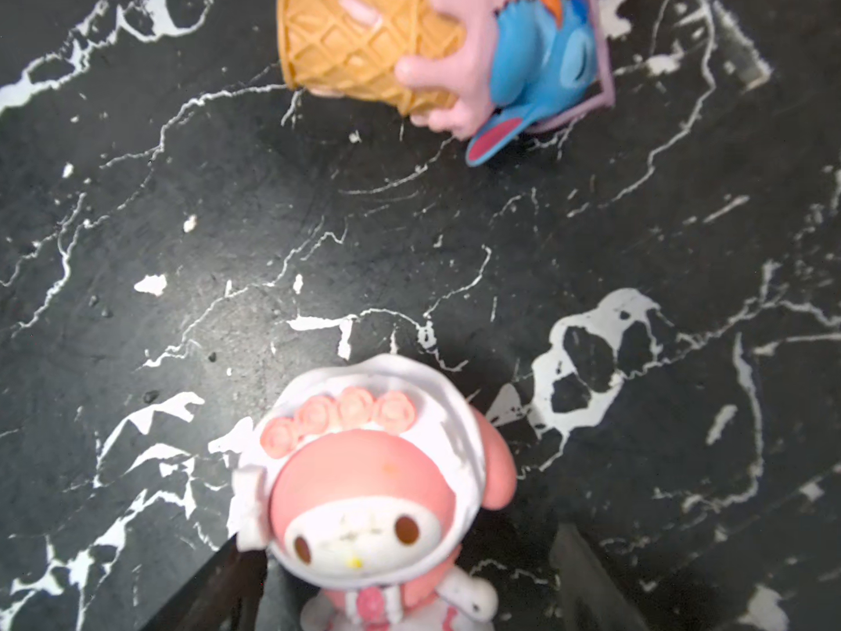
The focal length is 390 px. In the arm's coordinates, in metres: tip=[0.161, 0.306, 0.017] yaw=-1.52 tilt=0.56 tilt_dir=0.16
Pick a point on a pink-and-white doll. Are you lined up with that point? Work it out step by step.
Pink-and-white doll: at (370, 503)
Where the gripper would land: (413, 549)
Offset right in the picture ≈ -0.006 m
Offset up in the picture ≈ 0.018 m
Picture right, in the arm's axes = (cos(yaw), sin(yaw)) = (cos(-1.52), sin(-1.52)) = (0.051, -0.999)
Picture up, in the arm's axes = (-sin(yaw), cos(yaw)) = (0.999, 0.051)
Move = offset right × picture right + offset up × picture up = -0.006 × (0.051, -0.999) + 0.018 × (0.999, 0.051) = (0.018, 0.007) m
Goal = tip + move = (0.161, 0.306) + (0.018, 0.007) = (0.179, 0.313) m
Length of the move = √(0.018² + 0.007²) = 0.019 m
Lined up (within 0.02 m)? 0.019 < 0.02, so yes
